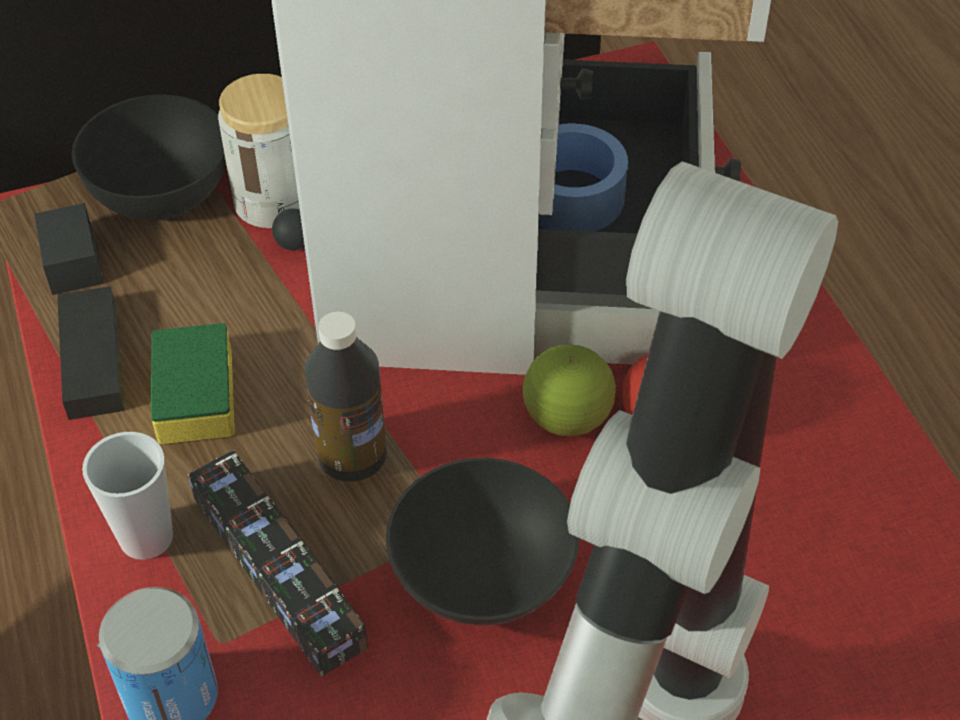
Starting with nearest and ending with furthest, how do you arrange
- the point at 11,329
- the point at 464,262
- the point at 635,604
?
the point at 635,604
the point at 464,262
the point at 11,329

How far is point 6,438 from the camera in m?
2.49

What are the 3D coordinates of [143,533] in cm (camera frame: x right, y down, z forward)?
(-28.1, 14.5, 125.2)

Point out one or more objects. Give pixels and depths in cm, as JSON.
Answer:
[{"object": "cup", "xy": [140, 508], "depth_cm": 122.1}, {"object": "block", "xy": [89, 353], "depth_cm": 140.3}]

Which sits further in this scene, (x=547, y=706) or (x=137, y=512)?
(x=137, y=512)

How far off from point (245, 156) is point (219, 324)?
177 mm

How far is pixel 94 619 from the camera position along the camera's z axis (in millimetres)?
1250

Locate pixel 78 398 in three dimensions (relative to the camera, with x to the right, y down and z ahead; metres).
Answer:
(-0.366, 0.035, 1.368)

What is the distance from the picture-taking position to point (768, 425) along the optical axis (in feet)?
4.52

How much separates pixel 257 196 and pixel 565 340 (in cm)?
35.4

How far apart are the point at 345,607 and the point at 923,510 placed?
51.3cm

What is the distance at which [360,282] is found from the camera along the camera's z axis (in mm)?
1339

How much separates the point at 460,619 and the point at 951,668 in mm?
400

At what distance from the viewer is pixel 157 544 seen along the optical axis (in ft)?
4.19

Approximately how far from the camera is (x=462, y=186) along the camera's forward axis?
48.81 inches

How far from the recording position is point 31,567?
2.33 metres

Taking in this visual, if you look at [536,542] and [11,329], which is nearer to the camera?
[536,542]

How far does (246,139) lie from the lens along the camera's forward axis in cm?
145.2
